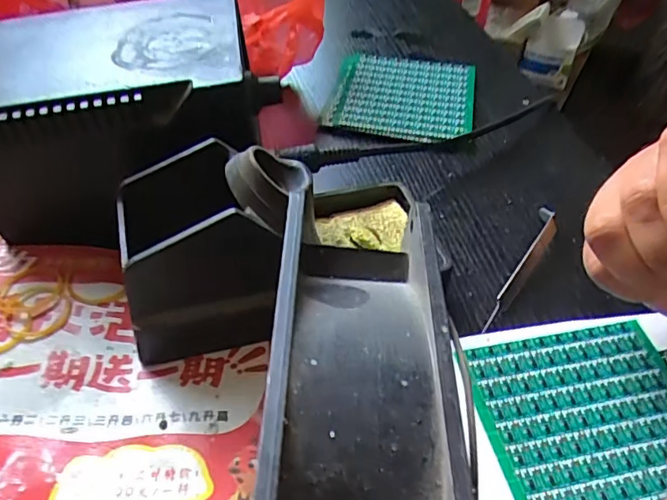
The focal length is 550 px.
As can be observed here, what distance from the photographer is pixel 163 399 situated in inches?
9.22

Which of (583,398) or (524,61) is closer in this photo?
(583,398)

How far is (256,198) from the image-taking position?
230mm

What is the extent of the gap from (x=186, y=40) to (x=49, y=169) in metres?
0.093

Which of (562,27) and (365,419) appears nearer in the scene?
(365,419)

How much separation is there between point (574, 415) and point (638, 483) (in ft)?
0.109

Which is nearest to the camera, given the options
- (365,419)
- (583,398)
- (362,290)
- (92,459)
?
(365,419)

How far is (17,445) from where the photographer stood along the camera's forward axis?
216 mm

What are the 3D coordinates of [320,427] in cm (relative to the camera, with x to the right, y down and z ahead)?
(-0.2, 3.5, 10.5)

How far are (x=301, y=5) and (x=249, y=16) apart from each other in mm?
39

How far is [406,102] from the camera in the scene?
408 mm

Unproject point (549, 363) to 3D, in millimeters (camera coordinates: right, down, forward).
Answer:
(99, 52, 252)

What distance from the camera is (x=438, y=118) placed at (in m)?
0.391

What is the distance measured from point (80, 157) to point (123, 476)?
5.96 inches

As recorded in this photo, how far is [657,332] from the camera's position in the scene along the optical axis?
26.7cm

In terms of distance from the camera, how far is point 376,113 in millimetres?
394

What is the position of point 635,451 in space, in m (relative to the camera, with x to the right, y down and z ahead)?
(0.124, 0.083, 0.226)

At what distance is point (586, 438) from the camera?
0.754 feet

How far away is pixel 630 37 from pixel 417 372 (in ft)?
4.689

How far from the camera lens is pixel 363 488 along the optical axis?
0.101 m

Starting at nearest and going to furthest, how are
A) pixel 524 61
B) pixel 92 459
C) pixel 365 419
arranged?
pixel 365 419, pixel 92 459, pixel 524 61

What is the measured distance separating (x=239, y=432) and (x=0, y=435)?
9.8 cm
